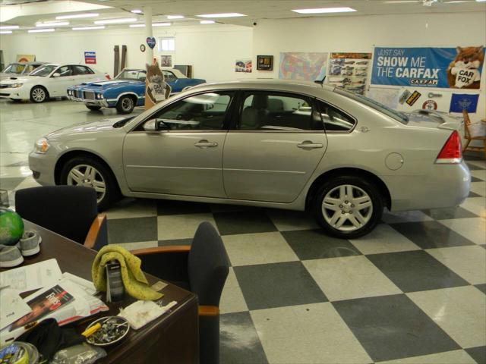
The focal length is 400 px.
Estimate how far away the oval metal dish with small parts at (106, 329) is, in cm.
127.5
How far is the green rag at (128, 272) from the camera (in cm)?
147.9
